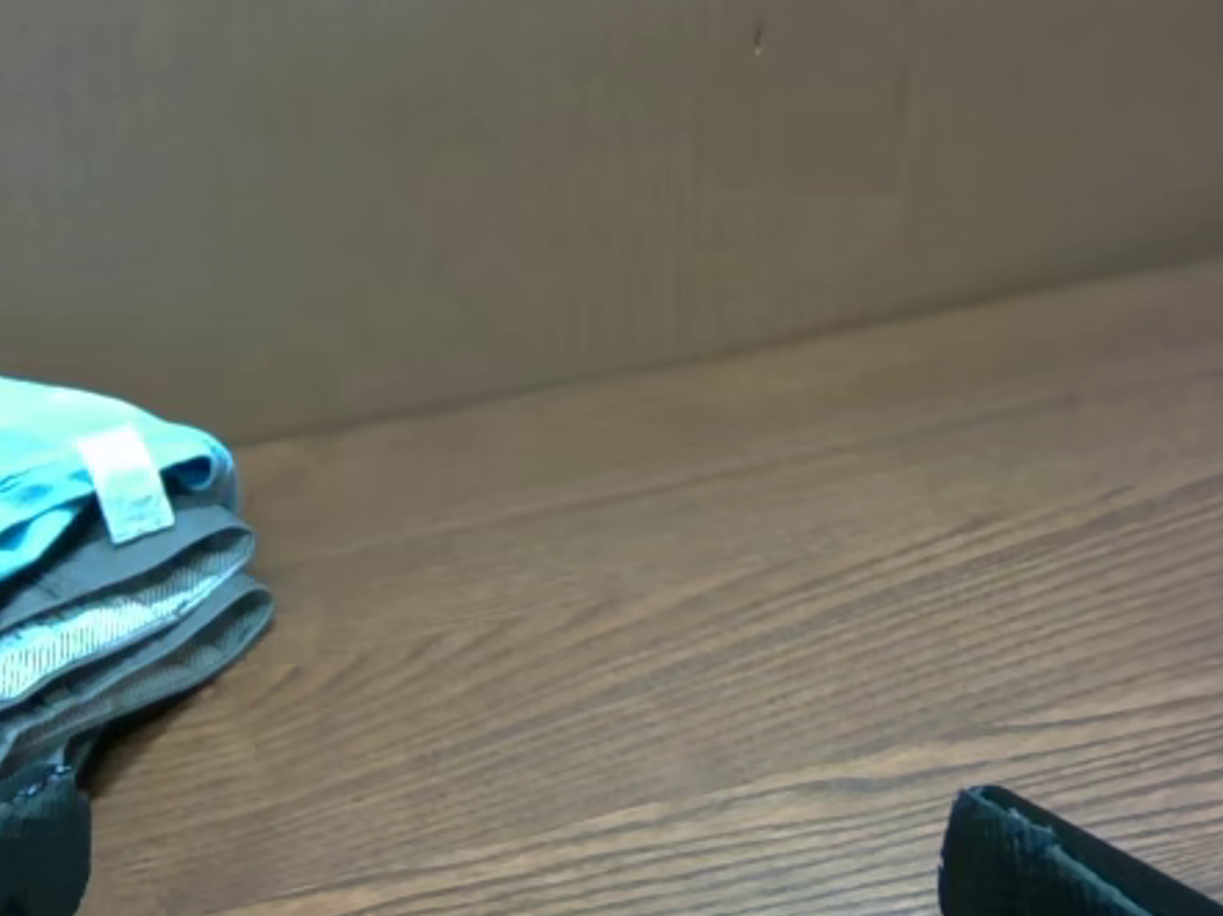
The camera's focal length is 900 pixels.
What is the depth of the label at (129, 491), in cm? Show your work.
True size ≈ 4.5 cm
Endpoints: (107, 433), (145, 531)
Size in the image = √((145 − 107)² + (531 − 433)²) = 105 px
Depth = focal length × true size ÷ size in the image = 900 × 4.5 ÷ 105 = 38.6 cm
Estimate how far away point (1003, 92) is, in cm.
58.0
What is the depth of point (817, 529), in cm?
43.6
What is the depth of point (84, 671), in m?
0.33
